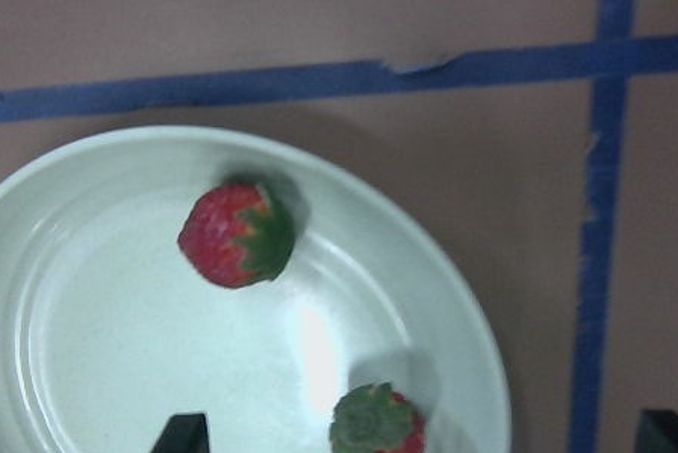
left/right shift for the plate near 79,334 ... 115 mm to the left
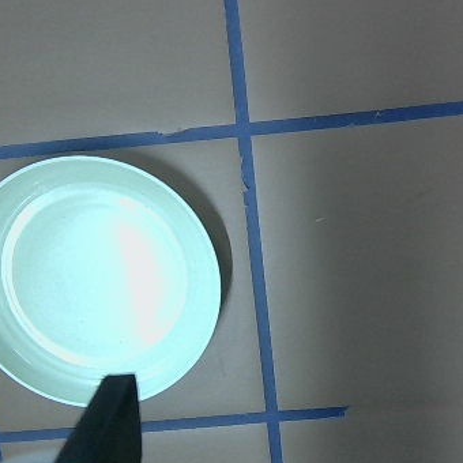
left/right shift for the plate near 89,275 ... 169 mm to the left
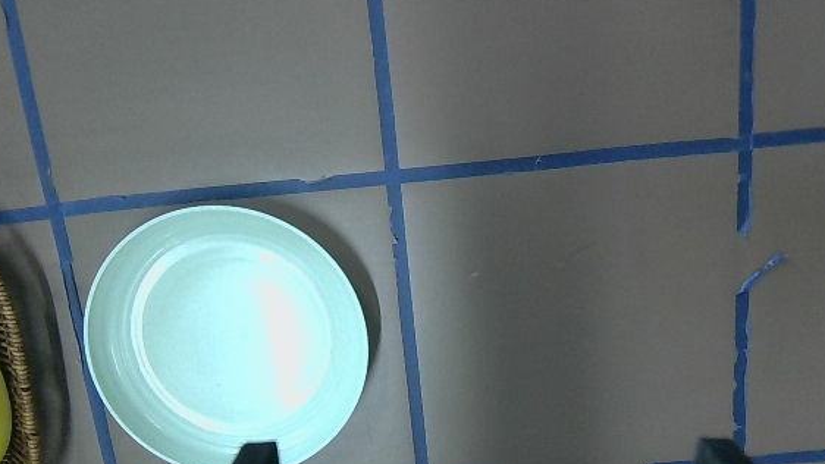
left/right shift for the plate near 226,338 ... 169 mm to the left
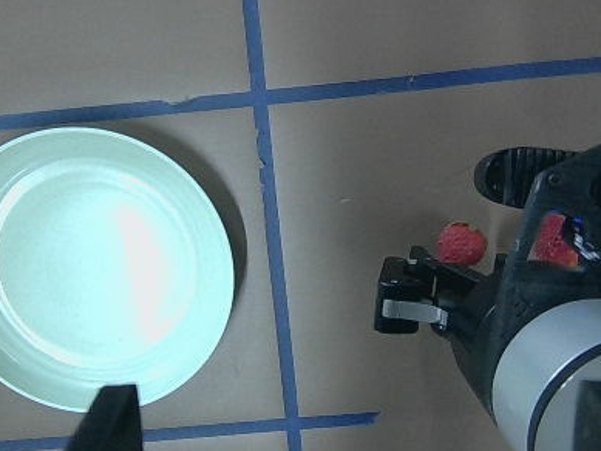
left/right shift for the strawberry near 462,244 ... 85 mm to the right
